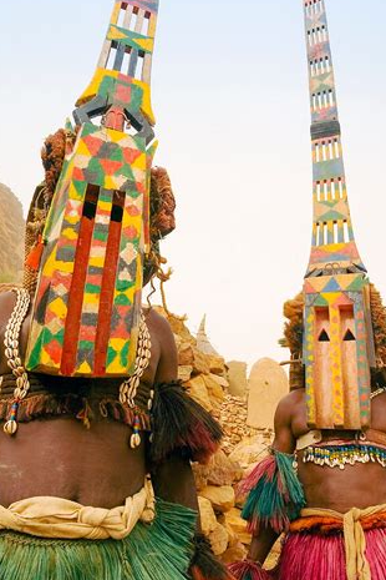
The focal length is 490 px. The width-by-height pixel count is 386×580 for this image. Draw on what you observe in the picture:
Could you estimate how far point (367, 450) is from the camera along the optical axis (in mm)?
2549

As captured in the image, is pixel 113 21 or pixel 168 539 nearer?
pixel 168 539

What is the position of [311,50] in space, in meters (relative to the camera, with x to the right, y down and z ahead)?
(0.94, -1.89, 3.78)

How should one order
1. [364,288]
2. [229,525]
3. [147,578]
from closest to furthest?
[147,578] → [364,288] → [229,525]

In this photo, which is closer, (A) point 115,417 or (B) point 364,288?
(A) point 115,417

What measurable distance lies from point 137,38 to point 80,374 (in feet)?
4.88

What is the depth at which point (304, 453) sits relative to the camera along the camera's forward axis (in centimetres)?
269

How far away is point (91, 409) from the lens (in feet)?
4.92

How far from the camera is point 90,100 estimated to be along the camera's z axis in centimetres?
187

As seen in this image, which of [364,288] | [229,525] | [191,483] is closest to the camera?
[191,483]

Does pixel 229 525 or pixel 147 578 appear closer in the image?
pixel 147 578

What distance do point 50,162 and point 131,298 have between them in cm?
70

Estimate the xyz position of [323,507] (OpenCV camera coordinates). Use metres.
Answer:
(0.65, 1.09, 2.52)

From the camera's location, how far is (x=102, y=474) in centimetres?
145

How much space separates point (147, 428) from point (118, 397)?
0.15 m

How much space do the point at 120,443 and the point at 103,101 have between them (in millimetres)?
1244

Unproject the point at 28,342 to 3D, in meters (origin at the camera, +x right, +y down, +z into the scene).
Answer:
(-0.51, 0.16, 1.50)

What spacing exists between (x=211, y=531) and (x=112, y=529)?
314 cm

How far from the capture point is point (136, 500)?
1.48 m

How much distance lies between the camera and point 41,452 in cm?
141

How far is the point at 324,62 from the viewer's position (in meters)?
3.68

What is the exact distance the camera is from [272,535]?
2741 millimetres

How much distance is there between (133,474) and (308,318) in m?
1.65
